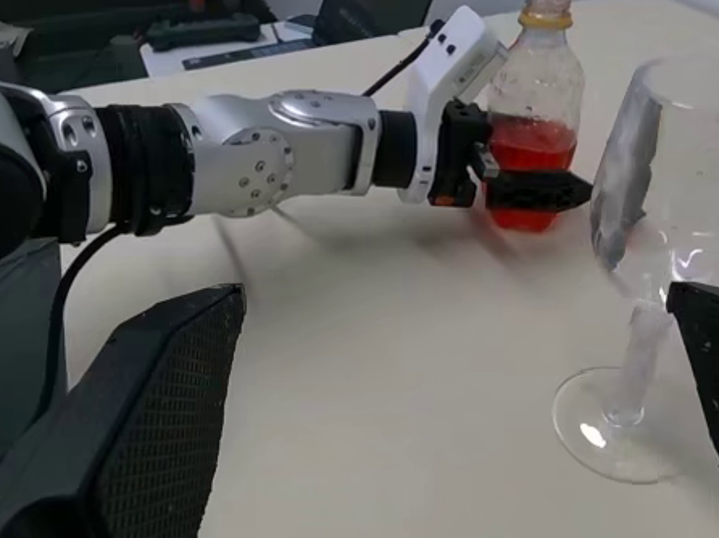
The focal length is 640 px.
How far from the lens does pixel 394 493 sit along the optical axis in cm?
29.0

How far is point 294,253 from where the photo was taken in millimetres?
427

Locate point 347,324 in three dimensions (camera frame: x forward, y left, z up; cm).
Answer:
(37.5, 0.7, -3.2)

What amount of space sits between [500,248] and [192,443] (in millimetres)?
366

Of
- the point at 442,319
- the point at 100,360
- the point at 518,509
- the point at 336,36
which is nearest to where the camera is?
the point at 100,360

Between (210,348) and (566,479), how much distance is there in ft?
0.82

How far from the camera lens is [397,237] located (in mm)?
438

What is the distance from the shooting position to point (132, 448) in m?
0.06

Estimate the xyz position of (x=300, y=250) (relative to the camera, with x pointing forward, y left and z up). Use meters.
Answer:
(0.430, 0.039, 0.013)

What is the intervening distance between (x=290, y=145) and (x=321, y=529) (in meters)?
0.19

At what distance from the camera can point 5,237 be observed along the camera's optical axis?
0.27 metres

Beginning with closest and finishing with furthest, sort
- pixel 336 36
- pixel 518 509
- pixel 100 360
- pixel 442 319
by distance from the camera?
1. pixel 100 360
2. pixel 518 509
3. pixel 442 319
4. pixel 336 36

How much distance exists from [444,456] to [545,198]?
0.566 feet

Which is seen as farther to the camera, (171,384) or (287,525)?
(287,525)

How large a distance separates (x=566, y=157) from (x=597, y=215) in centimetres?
16.7

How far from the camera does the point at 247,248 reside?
0.43 m

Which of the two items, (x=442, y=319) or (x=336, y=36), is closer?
(x=442, y=319)

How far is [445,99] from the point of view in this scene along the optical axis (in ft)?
1.20

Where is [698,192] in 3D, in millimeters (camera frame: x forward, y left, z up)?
(202, -111, 25)

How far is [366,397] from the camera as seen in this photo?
1.094 feet

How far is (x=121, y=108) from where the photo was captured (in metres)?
0.31

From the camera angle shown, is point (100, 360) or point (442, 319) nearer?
point (100, 360)

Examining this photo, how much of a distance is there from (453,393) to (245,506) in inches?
4.57
